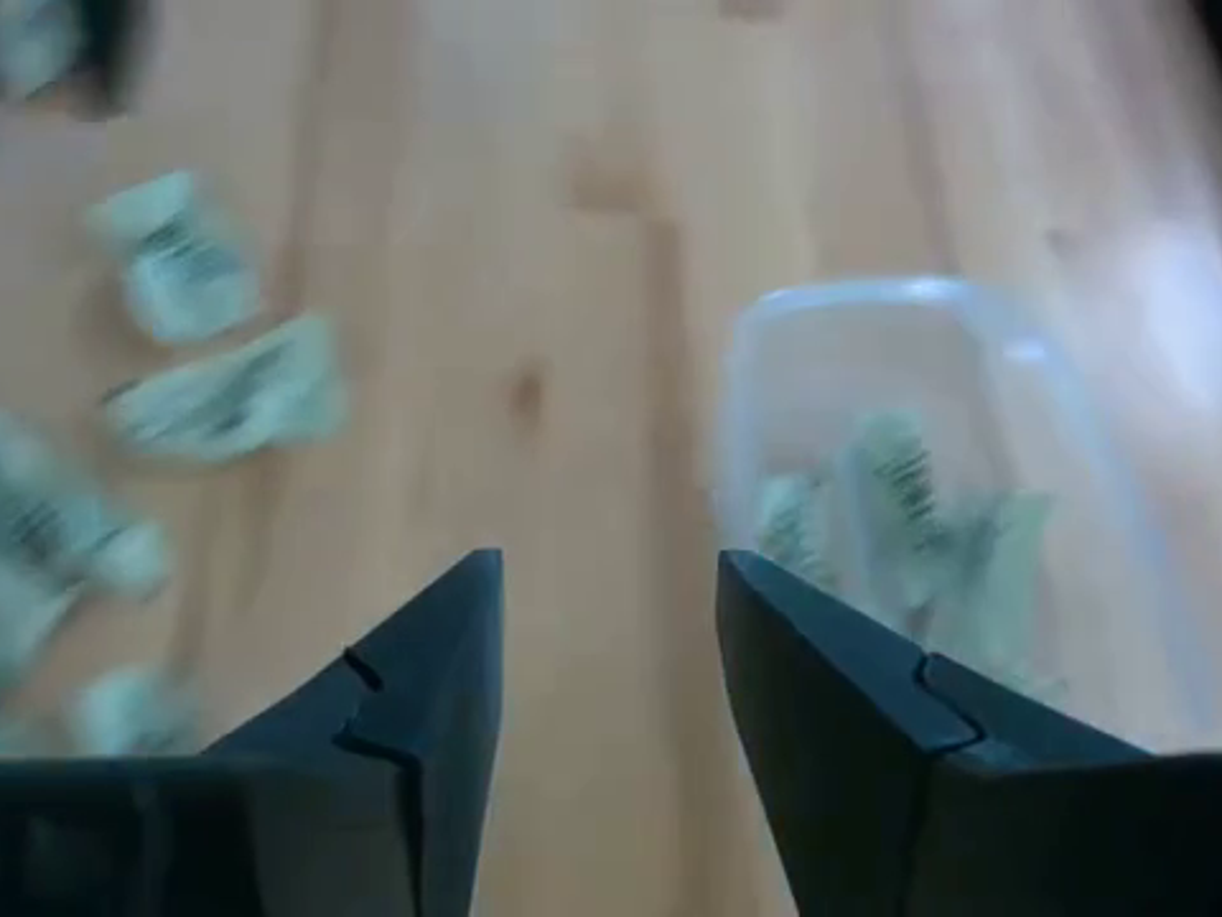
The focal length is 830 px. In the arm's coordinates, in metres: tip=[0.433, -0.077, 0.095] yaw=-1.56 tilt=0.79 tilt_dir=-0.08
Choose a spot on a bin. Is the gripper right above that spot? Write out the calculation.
Bin: pixel (938, 510)
Going straight down, the gripper lands at: (552, 707)
Error right in the picture ≈ 0.103 m
Error up in the picture ≈ 0.050 m
Picture right, in the arm's axes = (cos(yaw), sin(yaw)) = (cos(-1.56), sin(-1.56)) = (0.011, -1.000)
Picture up, in the arm's axes = (-sin(yaw), cos(yaw)) = (1.000, 0.011)
Move = error right × picture right + error up × picture up = 0.103 × (0.011, -1.000) + 0.050 × (1.000, 0.011) = (0.051, -0.102) m
Target = tip + move = (0.433, -0.077) + (0.051, -0.102) = (0.484, -0.179) m
Length of the move = √(0.051² + (-0.102)²) = 0.114 m
Lined up (within 0.02 m)? 0.114 ≥ 0.02, so no
